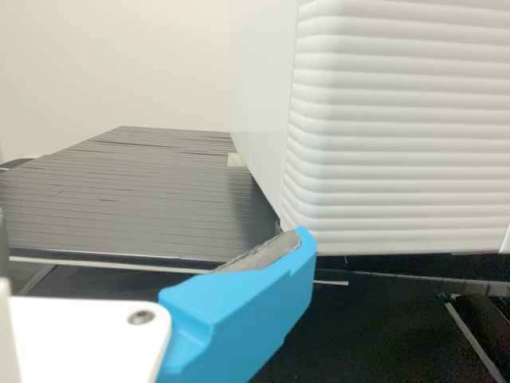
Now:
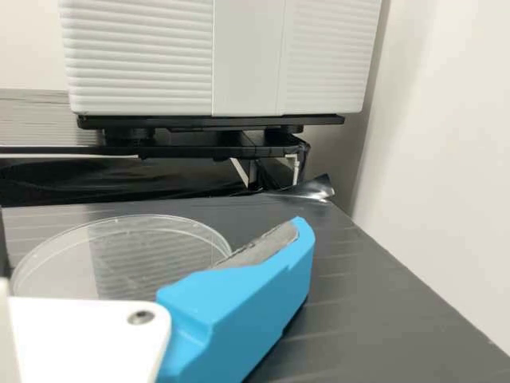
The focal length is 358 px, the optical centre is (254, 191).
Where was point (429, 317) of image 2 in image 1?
out of view
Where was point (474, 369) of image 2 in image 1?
out of view
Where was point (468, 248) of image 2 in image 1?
out of view
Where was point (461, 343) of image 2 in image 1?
out of view
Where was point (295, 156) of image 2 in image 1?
out of view
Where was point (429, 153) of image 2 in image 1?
out of view
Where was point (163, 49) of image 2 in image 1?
[450, 160]
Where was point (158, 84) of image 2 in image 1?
[429, 212]
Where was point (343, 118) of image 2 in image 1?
out of view
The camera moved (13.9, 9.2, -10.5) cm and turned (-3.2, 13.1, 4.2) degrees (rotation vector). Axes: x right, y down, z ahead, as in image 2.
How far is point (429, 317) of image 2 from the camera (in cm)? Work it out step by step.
Same point in image 1: out of view, so can't triangulate
Estimated depth ≈ 15.7 cm
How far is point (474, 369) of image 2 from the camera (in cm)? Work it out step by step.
Same point in image 1: out of view, so can't triangulate
Estimated depth ≈ 13.3 cm
